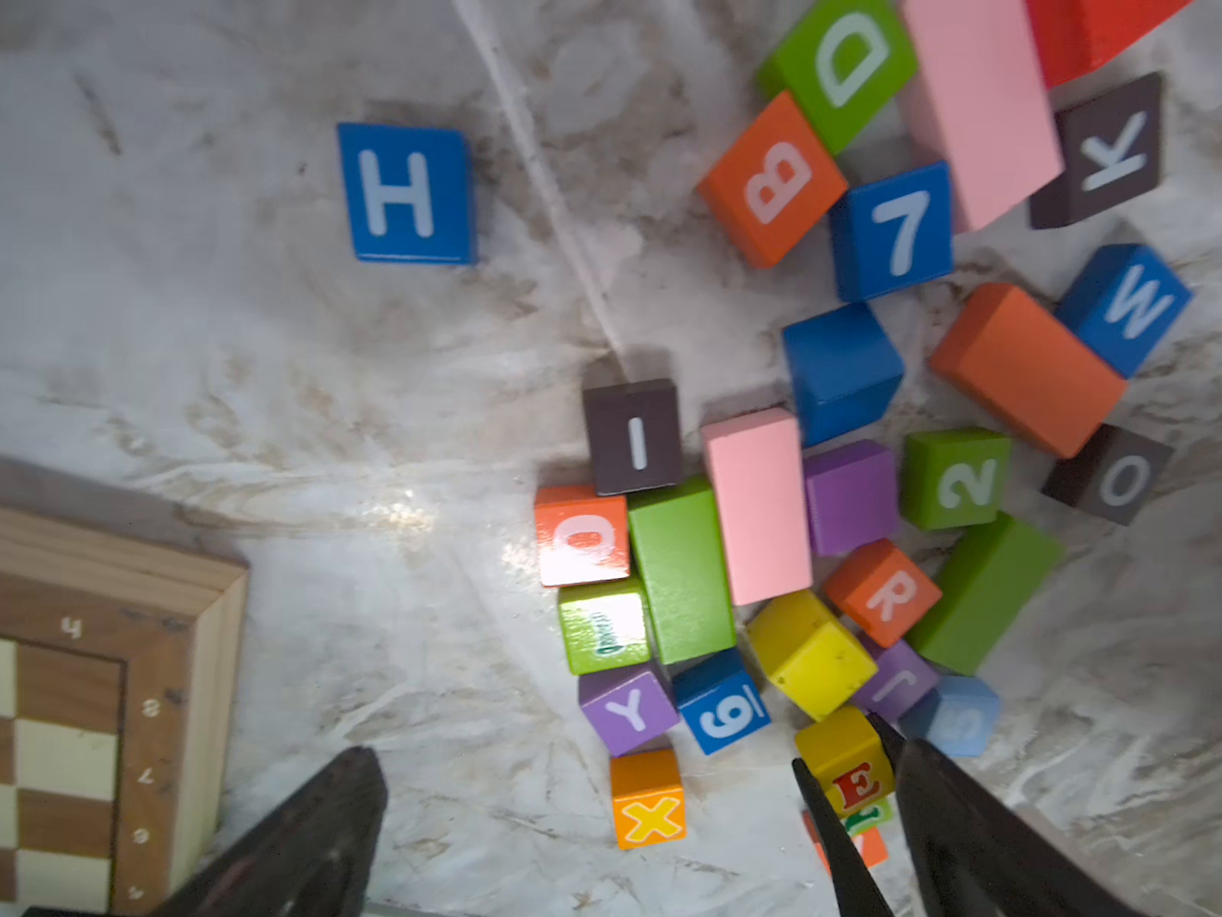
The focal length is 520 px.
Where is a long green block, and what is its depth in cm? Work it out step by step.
Position in the image: (1004, 557)
Edges: (944, 564), (1015, 617)
Size in pixels = √((1015 − 944)² + (617 − 564)²) = 89 px
Physical size ≈ 3.3 cm
Distance from the camera = focal length × physical size / size in pixels = 520 × 3.3 / 89 = 19.3 cm
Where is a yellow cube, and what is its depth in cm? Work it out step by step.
Position in the image: (815, 659)
Edges: (774, 683), (838, 623)
Size in pixels = √((838 − 774)² + (683 − 623)²) = 88 px
Physical size ≈ 2.9 cm
Distance from the camera = focal length × physical size / size in pixels = 520 × 2.9 / 88 = 17.1 cm
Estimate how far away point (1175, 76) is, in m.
0.16
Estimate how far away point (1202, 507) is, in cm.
21.4
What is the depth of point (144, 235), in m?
0.14
